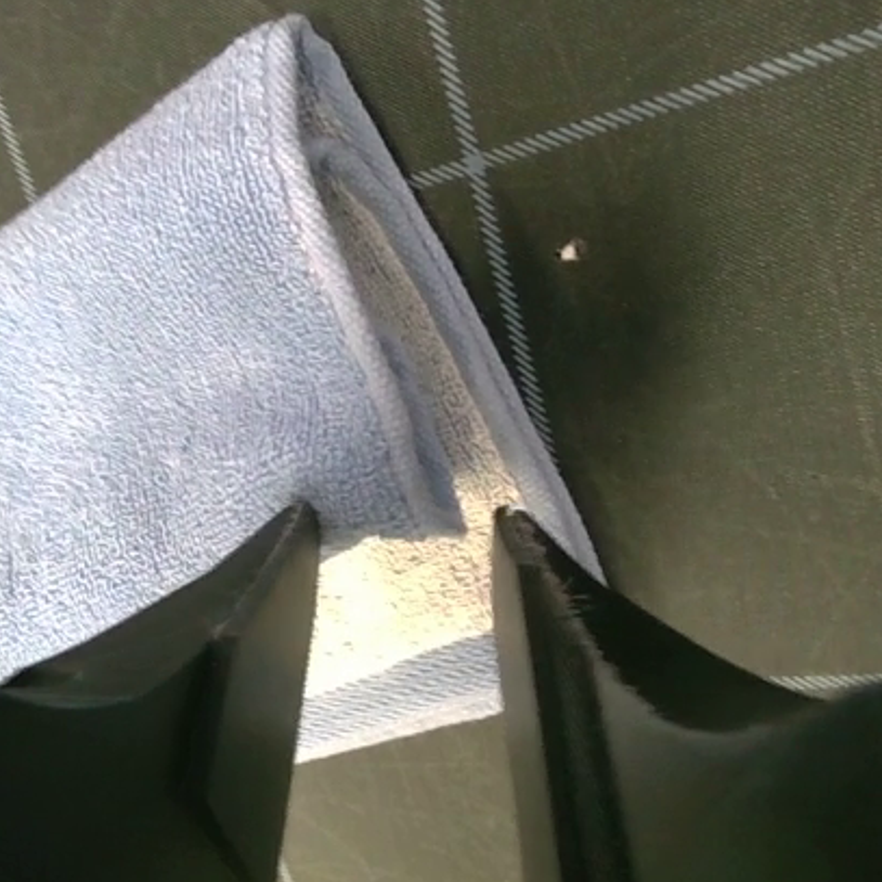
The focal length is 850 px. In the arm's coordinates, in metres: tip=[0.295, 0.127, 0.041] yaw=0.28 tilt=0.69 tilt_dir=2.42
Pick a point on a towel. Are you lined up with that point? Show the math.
Towel: pixel (224, 330)
Where the gripper would land, going straight down: (415, 522)
Gap right in the picture: about -0.040 m
Gap up in the picture: about 0.032 m
Picture right, in the arm's axes = (cos(yaw), sin(yaw)) = (cos(0.28), sin(0.28)) = (0.961, 0.276)
Picture up, in the arm's axes = (-sin(yaw), cos(yaw)) = (-0.276, 0.961)
Move = gap right * picture right + gap up * picture up = -0.040 * (0.961, 0.276) + 0.032 * (-0.276, 0.961) = (-0.047, 0.020) m
Goal = tip + move = (0.295, 0.127) + (-0.047, 0.020) = (0.248, 0.147) m
Distance to move = sqrt((-0.047)^2 + 0.020^2) = 0.051 m
Lined up (within 0.02 m)? 0.051 >= 0.02, so no
